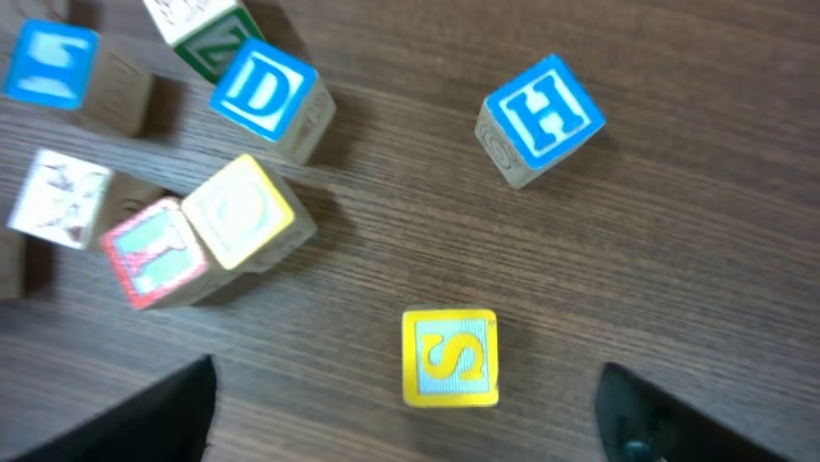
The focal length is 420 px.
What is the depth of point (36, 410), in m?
0.164
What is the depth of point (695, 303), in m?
0.157
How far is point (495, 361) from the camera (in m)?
0.129
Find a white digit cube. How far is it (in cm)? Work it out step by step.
Location: (78, 198)
Endpoints: (72, 247), (99, 165)
Size in the image = √((99 − 72)² + (247 − 165)²) = 86 px
Actual size ≈ 2.9 cm
Depth = focal length × actual size ÷ size in the image = 420 × 2.9 ÷ 86 = 14.2 cm
